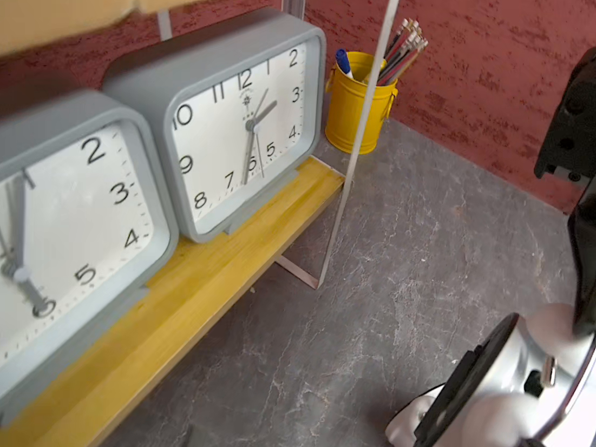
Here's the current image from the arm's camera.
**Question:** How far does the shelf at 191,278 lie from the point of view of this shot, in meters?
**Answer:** 0.247 meters, roughly.

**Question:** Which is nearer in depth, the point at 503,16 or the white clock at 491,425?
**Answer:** The white clock at 491,425 is closer to the camera.

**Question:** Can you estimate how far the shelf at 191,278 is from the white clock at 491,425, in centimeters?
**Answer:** The distance is about 19.2 centimeters.

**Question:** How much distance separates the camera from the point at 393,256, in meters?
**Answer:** 0.487 meters.

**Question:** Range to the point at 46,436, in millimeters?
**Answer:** The depth is 185 millimeters.

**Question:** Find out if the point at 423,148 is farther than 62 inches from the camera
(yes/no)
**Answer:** no

